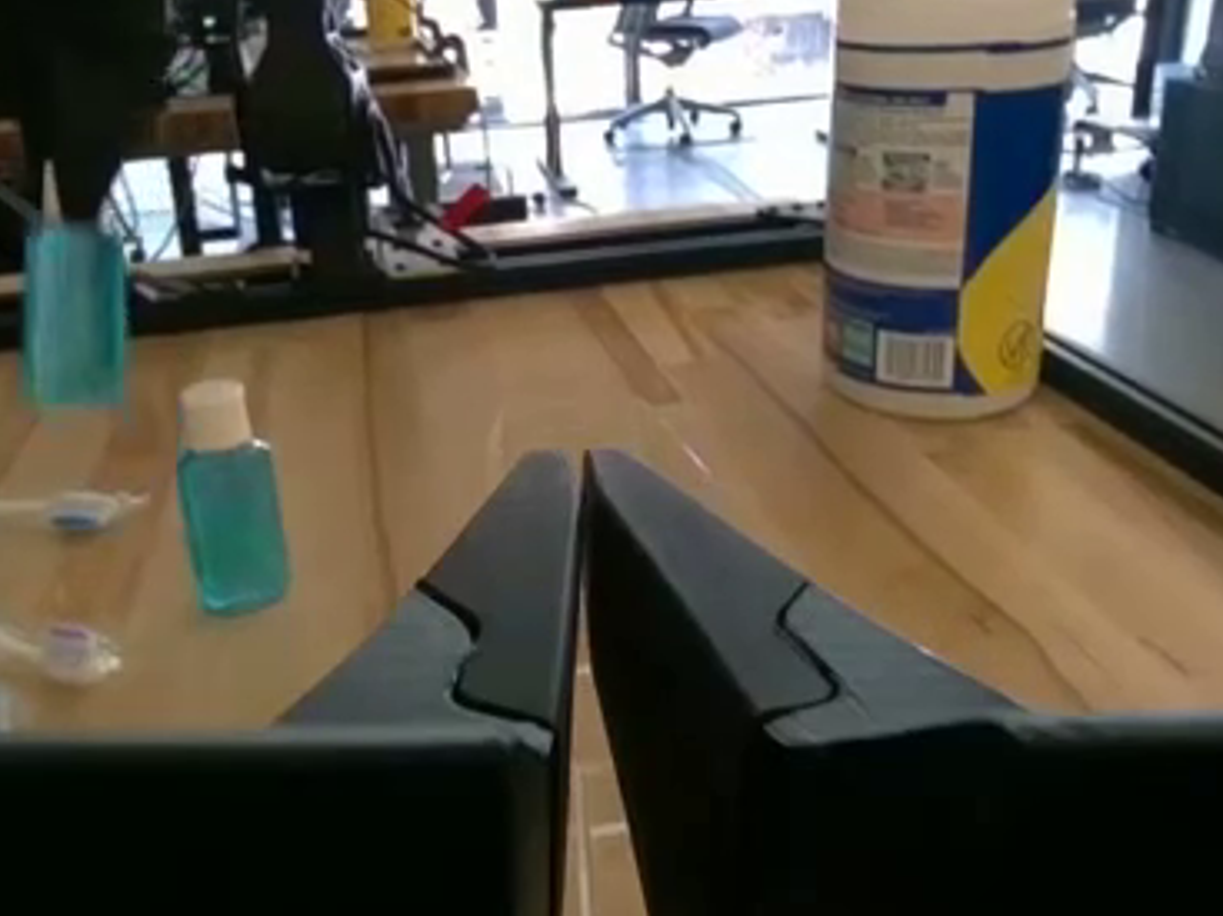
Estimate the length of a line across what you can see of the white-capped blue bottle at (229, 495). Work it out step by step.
Physical size ≈ 3.6 cm
Edge pixels: (180, 504), (275, 488)
Apparent size = √((275 − 180)² + (504 − 488)²) = 96 px
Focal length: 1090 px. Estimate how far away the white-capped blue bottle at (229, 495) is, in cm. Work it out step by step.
Distance from the camera = focal length × physical size / apparent size = 1090 × 3.6 / 96 = 40.9 cm
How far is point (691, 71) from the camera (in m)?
4.449
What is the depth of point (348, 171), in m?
0.704
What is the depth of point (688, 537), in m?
0.084
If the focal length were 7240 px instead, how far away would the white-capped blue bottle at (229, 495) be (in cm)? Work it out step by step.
Distance from the camera = focal length × physical size / apparent size = 7240 × 3.6 / 96 = 271.5 cm
